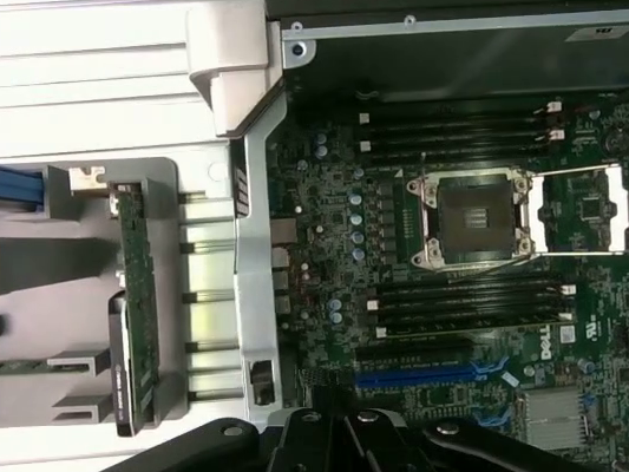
Less than 20 cm between the lens and point (27, 441)?
[A] Yes
[B] No
B
What margin of depth does point (25, 103) have over point (309, 63)?
[A] 11 cm
[B] 16 cm
[C] 7 cm
B
Estimate the distance between the camera and point (581, 267).
[A] 36 cm
[B] 66 cm
[C] 19 cm
A
Which sits closer to the camera, point (428, 356) or point (583, 60), in this frame?
[A] point (583, 60)
[B] point (428, 356)
A
depth from camera for point (454, 67)
[A] 7 cm
[B] 28 cm
[C] 14 cm
B
